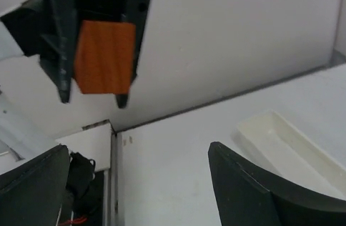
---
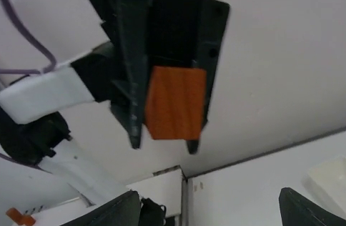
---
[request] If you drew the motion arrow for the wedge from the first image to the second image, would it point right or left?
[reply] right
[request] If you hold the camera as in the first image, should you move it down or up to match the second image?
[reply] up
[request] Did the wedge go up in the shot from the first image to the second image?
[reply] no
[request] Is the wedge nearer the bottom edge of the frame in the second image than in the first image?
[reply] yes
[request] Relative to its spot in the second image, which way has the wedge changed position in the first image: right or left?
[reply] left
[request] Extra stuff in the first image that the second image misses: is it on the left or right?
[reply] right
